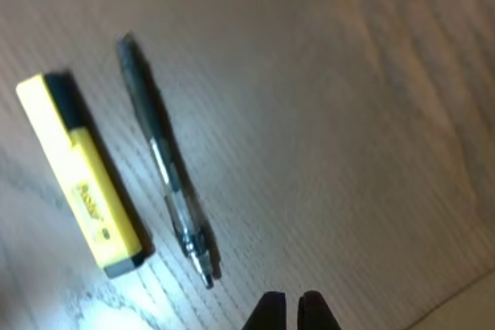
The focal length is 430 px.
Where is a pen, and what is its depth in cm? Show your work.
Pixel: (142, 89)
Endpoints: (124, 36), (206, 287)
Span in pixels = √((206 - 124)² + (287 - 36)²) = 264 px
Physical span ≈ 14.3 cm
Depth = focal length × physical span / span in pixels = 430 × 14.3 / 264 = 23.3 cm
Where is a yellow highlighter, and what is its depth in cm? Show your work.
Pixel: (48, 94)
Endpoints: (39, 74), (124, 272)
Span in pixels = √((124 - 39)² + (272 - 74)²) = 215 px
Physical span ≈ 11.5 cm
Depth = focal length × physical span / span in pixels = 430 × 11.5 / 215 = 23.0 cm
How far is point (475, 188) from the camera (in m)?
0.225
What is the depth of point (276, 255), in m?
0.240
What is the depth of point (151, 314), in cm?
25.3
